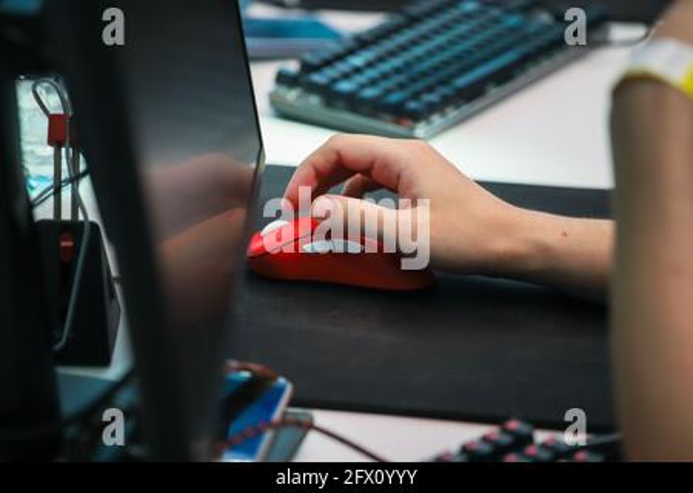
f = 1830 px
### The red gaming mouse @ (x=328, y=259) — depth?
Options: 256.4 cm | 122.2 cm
122.2 cm

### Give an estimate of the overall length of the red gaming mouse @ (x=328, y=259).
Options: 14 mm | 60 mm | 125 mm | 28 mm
125 mm

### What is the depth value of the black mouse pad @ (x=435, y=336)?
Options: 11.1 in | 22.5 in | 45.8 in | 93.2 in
45.8 in

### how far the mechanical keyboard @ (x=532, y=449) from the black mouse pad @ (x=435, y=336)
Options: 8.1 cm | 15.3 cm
15.3 cm

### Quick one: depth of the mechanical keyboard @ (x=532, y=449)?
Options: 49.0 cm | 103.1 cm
103.1 cm

